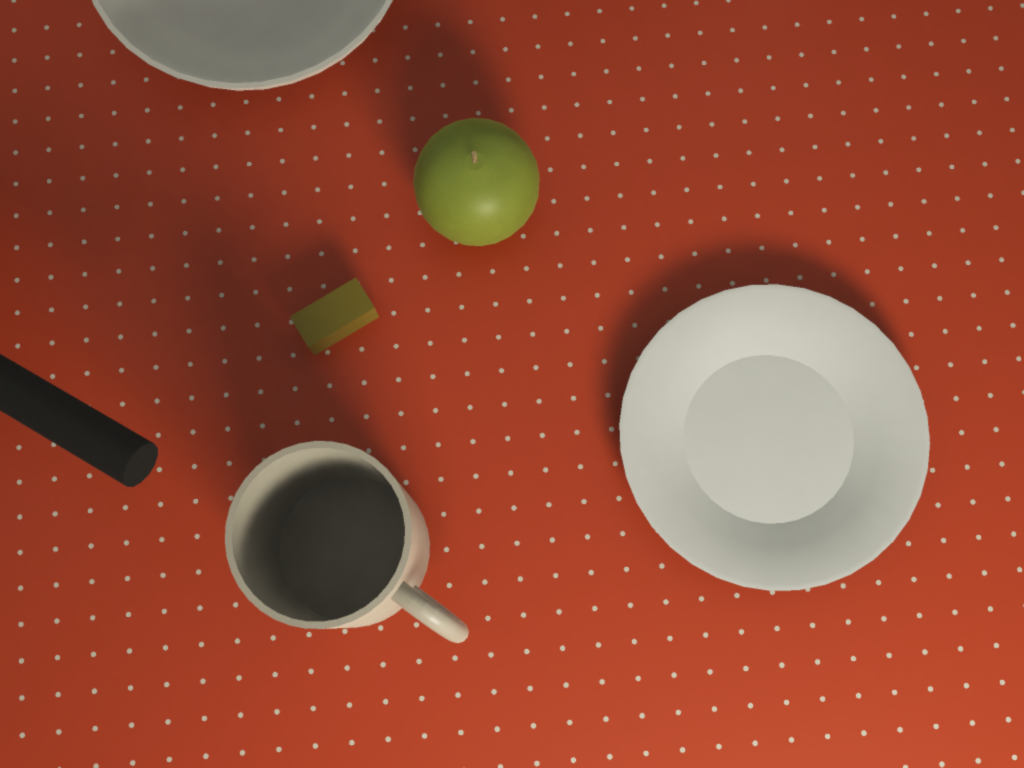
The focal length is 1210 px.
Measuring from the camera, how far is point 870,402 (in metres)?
0.642

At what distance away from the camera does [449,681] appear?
62.5cm

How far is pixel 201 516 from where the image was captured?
641 mm

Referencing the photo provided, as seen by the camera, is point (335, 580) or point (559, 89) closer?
point (335, 580)

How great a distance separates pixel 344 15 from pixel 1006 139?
0.379m

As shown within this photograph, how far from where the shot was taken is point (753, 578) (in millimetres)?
616

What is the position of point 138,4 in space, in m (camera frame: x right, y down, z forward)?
(-0.207, -0.210, 0.671)

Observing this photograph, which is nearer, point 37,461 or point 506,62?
point 37,461

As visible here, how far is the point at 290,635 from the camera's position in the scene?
0.629m

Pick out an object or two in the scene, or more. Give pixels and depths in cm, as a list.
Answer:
- mug (331, 542): 63.4 cm
- plate (774, 437): 64.4 cm

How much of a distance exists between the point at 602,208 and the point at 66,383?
12.11 inches

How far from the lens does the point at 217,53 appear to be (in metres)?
0.682

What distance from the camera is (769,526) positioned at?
0.635 metres

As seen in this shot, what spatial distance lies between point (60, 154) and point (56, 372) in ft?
0.411

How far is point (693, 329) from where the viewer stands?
0.644 meters

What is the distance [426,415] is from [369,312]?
0.063m

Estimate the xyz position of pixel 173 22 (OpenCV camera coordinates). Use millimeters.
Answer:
(-191, -204, 683)

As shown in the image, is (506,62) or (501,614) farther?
(506,62)
